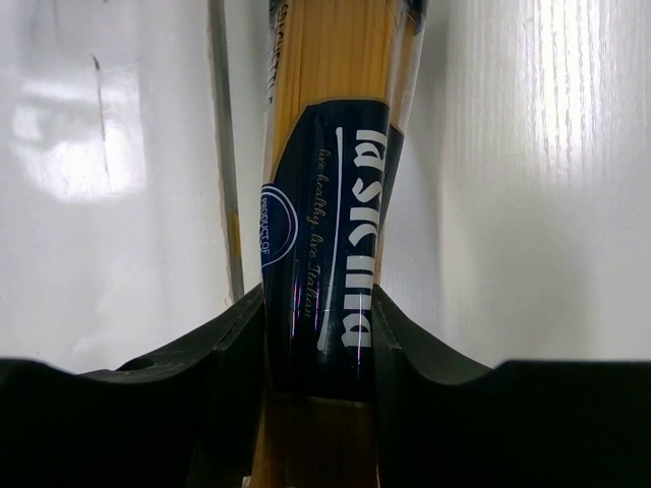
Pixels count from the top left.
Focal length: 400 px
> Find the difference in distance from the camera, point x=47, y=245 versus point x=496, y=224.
approximately 22.7 cm
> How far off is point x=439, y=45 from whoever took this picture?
approximately 24.1 cm
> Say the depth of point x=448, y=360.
approximately 7.8 cm
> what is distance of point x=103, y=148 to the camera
approximately 39.7 cm
